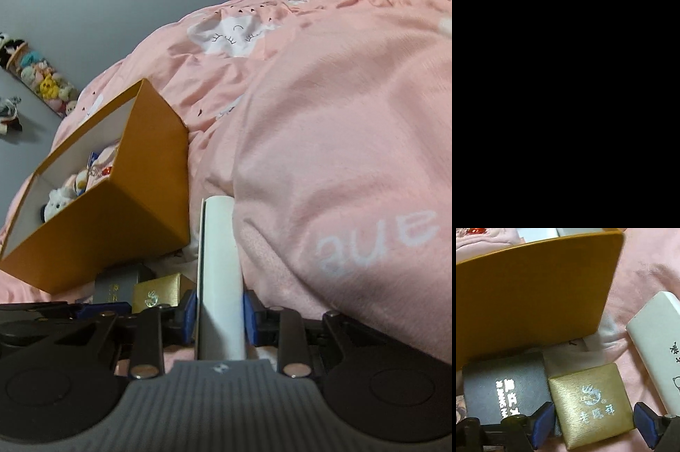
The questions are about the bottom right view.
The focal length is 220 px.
> Judging by the image, how wide do you think the gold box @ (590, 402) is, in inches? Just the number.
2.1
> Could you figure out which of the grey case @ (503, 385) and the orange box @ (486, 301) is farther away?
grey case
> What distance separates the pink pouch @ (477, 231) from the camera, in inches? Just the number.
7.1
